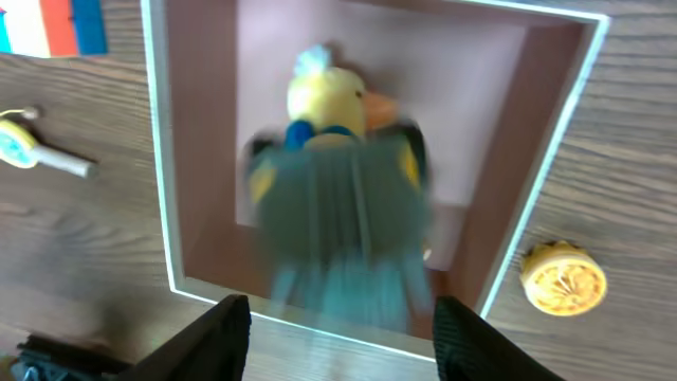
### How far does the spot at pixel (437,289) lie from the point of view of this shot?
a: 26.8 centimeters
b: 56.4 centimeters
a: 26.8 centimeters

### Which is further into the scene, the spot at pixel (601,139) or the spot at pixel (159,60)?
a: the spot at pixel (159,60)
b: the spot at pixel (601,139)
b: the spot at pixel (601,139)

### how about the spot at pixel (168,78), is it farther than 8 centimeters from the camera
a: No
b: Yes
b: Yes

### Estimate the real-world distance between the spot at pixel (168,78) and the spot at pixel (159,60).
a: 1.0 centimeters
b: 2.2 centimeters
a: 1.0 centimeters

### From this vantage point, how far off is the spot at pixel (655,296)?
a: 42.2 centimeters
b: 25.6 centimeters
b: 25.6 centimeters

### Find the distance between the spot at pixel (620,201) and the camera.
a: 55.1 centimeters
b: 35.9 centimeters
c: 23.4 centimeters
d: 15.2 centimeters
c: 23.4 centimeters

